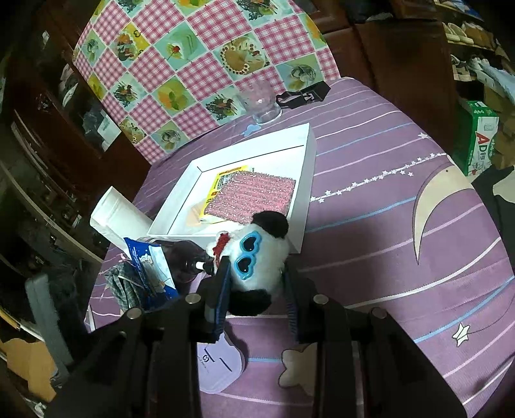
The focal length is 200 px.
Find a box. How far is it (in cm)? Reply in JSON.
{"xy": [285, 153], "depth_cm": 31.7}
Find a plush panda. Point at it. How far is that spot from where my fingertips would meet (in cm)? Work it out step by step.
Where the fingertips would meet: at (256, 266), depth ≈ 12.9 cm
Plush panda: at (258, 249), depth ≈ 10.7 cm
Ahead = object depth - fingertip depth = 10.7 - 12.9 = -2.2 cm
Right of the fingertips ≈ 0.1 cm
Down from the fingertips ≈ -1.6 cm
Total distance = sqrt(ahead^2 + right^2 + down^2) = sqrt((-2.2)^2 + 0.1^2 + (-1.6)^2) = 2.7 cm
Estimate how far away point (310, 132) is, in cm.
26.5
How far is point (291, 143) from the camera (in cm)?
30.8
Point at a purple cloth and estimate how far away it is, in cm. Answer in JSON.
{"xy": [376, 160], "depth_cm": 21.2}
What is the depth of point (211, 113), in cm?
57.1
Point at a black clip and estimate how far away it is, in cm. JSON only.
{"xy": [317, 92], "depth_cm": 38.3}
